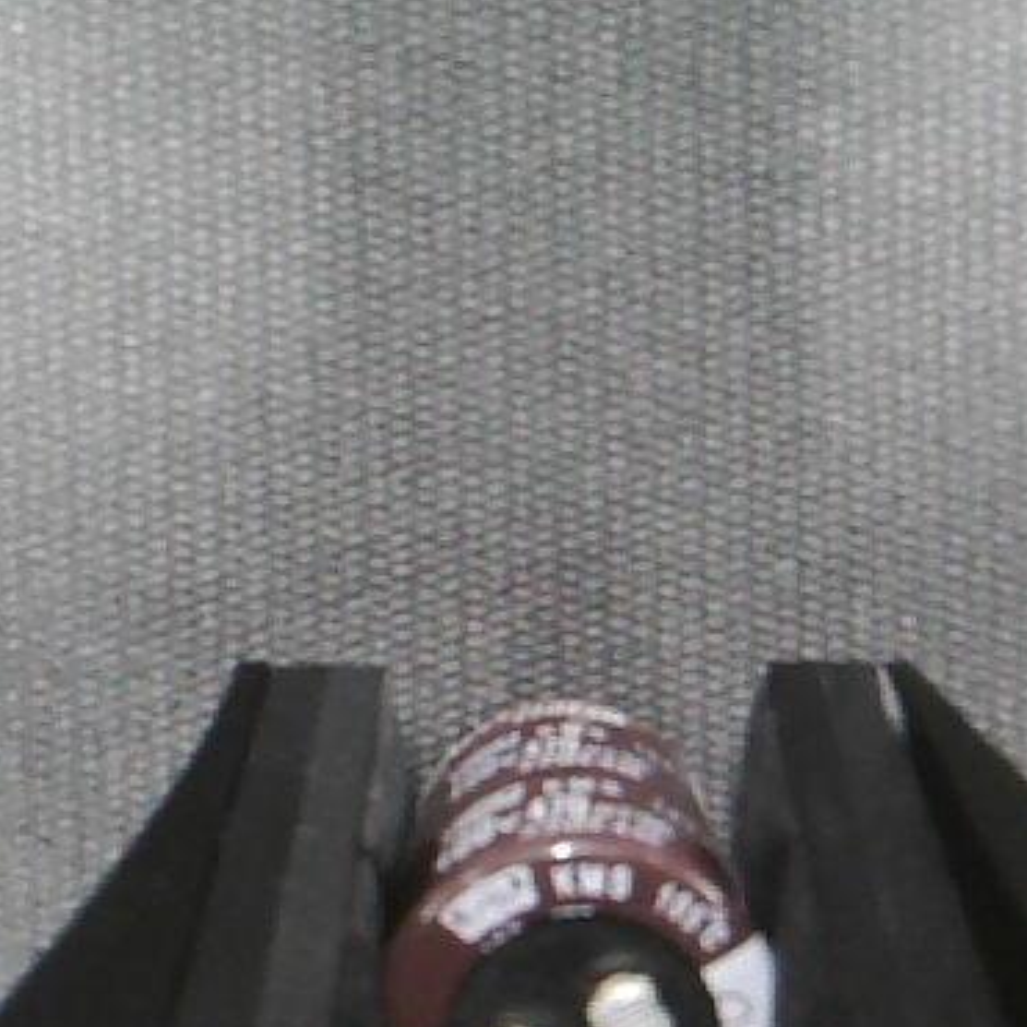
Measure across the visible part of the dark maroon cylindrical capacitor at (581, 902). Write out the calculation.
Physical span ≈ 2.2 cm
Edges: (416, 902), (740, 902)
Span in pixels = 740 - 416 = 324 px
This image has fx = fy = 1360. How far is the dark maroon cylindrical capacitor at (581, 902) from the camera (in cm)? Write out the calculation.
Depth = focal length * physical span / span in pixels = 1360 * 2.2 / 324 = 9.2 cm
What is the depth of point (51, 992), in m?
0.077
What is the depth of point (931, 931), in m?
0.083
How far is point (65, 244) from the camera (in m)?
0.141
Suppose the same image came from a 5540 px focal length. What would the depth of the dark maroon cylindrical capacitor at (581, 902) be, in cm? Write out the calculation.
Depth = focal length * physical span / span in pixels = 5540 * 2.2 / 324 = 37.6 cm
